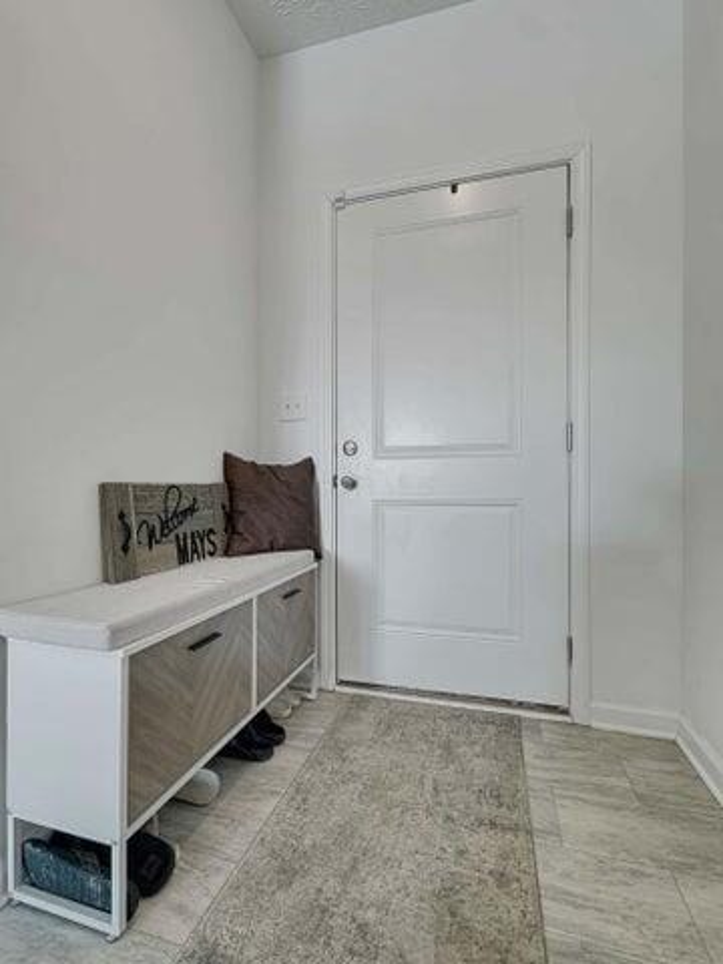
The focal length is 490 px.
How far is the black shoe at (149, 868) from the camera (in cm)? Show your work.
Opposite edges: (146, 830), (146, 898)
Real size across the view ≈ 15.0 cm
Size in pixels = 898 - 830 = 68 px
Depth = focal length · real size / size in pixels = 490 · 15.0 / 68 = 108.1 cm
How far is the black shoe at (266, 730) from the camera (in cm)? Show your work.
Opposite edges: (255, 715), (283, 743)
Real size across the view ≈ 13.7 cm
Size in pixels = √((283 - 255)² + (743 - 715)²) = 40 px
Depth = focal length · real size / size in pixels = 490 · 13.7 / 40 = 167.8 cm
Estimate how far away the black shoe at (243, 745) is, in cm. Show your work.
Opposite edges: (220, 757), (253, 724)
Real size across the view ≈ 14.9 cm
Size in pixels = √((253 - 220)² + (757 - 724)²) = 47 px
Depth = focal length · real size / size in pixels = 490 · 14.9 / 47 = 155.3 cm
